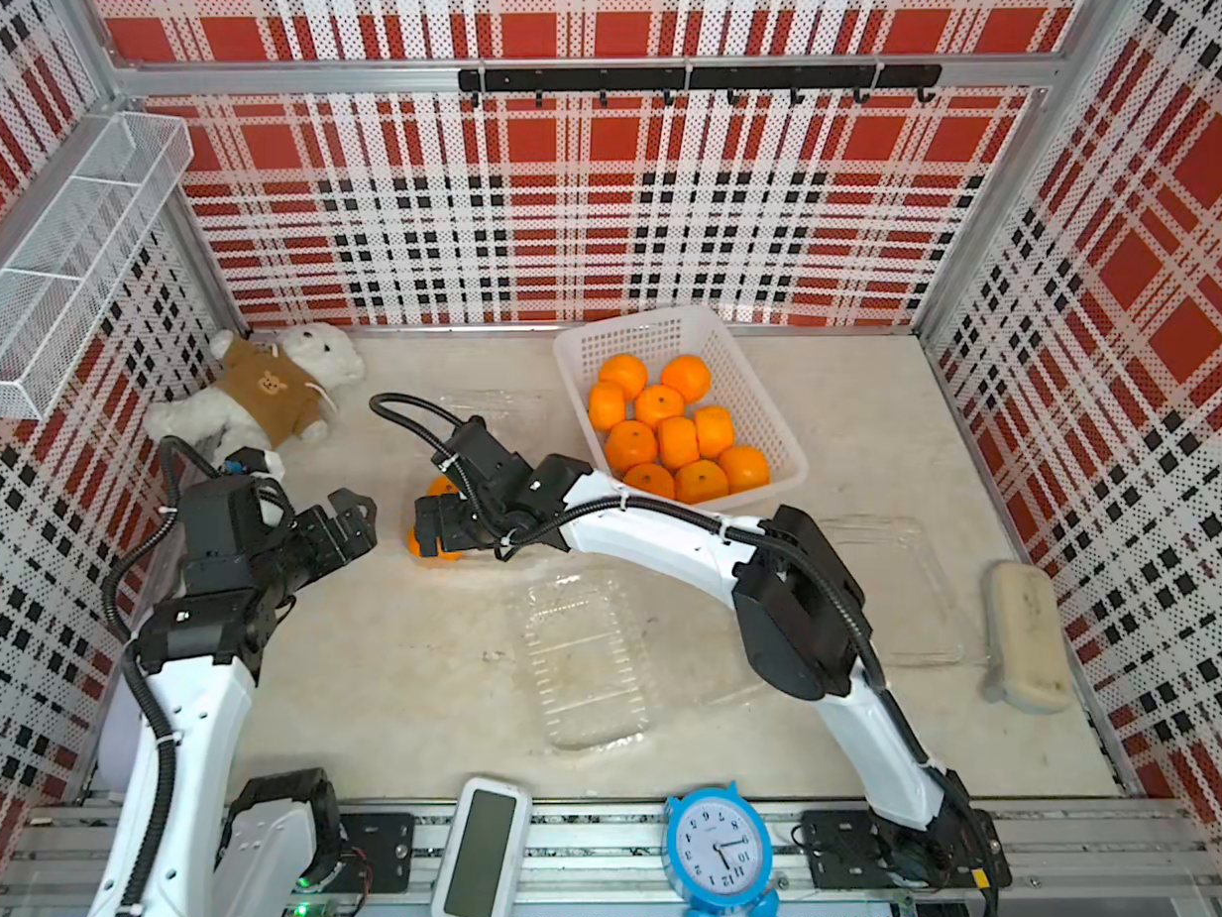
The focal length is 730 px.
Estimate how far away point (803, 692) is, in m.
0.557
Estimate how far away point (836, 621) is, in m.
0.558
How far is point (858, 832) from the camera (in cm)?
75.4
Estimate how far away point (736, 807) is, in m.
0.751
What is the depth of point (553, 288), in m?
1.244
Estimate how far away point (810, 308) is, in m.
1.252
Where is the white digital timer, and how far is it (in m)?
(488, 832), 0.723 m
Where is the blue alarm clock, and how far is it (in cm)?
(720, 845), 72.6 cm
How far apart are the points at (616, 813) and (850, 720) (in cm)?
32.4
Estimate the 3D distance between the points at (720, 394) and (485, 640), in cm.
50.1
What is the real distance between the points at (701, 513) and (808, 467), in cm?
41.2
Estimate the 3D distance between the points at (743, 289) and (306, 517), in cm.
84.6
